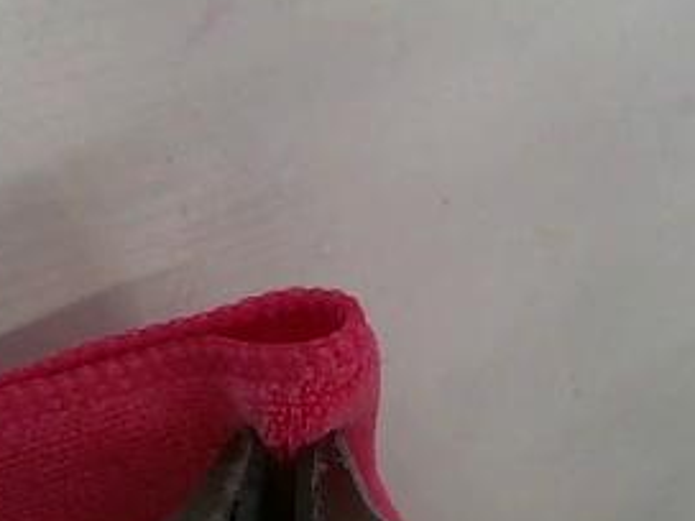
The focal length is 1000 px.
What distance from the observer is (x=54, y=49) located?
170 millimetres

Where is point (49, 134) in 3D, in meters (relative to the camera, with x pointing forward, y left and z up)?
(0.172, 0.051, 0.022)

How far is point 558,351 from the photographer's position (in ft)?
0.848

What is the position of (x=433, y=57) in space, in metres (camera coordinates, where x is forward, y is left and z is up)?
(0.218, -0.019, 0.044)

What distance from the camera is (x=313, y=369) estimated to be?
0.449ft

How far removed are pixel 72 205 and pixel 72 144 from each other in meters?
0.011

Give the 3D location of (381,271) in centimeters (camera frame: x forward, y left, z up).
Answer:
(22.0, -0.8, -0.3)

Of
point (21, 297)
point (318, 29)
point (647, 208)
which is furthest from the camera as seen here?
point (647, 208)

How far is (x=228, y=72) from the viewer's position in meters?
0.190

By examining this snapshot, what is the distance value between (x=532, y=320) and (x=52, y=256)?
12.5 centimetres

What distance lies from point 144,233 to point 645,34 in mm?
146

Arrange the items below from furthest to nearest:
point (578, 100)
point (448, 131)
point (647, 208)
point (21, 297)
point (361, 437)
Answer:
1. point (647, 208)
2. point (578, 100)
3. point (448, 131)
4. point (21, 297)
5. point (361, 437)

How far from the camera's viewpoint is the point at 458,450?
24.3cm

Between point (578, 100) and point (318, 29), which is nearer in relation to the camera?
point (318, 29)

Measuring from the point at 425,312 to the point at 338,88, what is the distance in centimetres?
5.7

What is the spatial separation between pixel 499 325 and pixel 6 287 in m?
0.121

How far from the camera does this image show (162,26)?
0.180 m

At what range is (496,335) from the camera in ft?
0.800

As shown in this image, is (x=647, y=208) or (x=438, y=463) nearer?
(x=438, y=463)

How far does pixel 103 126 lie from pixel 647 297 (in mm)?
165

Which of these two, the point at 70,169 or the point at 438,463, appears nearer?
the point at 70,169

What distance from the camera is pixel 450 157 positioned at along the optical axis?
0.741ft

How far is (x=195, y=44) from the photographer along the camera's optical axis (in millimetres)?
185
